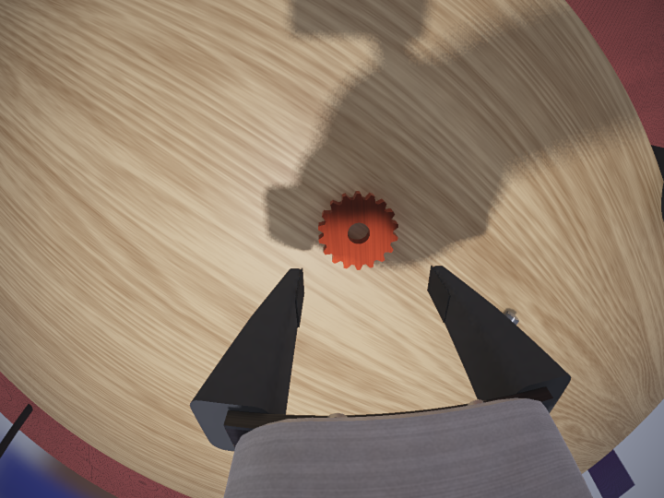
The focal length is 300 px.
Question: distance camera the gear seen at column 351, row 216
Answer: roughly 18.0 centimetres

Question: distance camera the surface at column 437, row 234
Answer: roughly 19.4 centimetres

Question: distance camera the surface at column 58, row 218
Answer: roughly 18.1 centimetres

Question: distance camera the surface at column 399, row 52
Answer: roughly 14.9 centimetres

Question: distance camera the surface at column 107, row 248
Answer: roughly 19.2 centimetres

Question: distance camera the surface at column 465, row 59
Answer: roughly 14.9 centimetres

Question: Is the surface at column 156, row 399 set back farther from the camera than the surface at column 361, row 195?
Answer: yep

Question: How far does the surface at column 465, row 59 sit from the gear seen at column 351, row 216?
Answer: roughly 12.5 centimetres

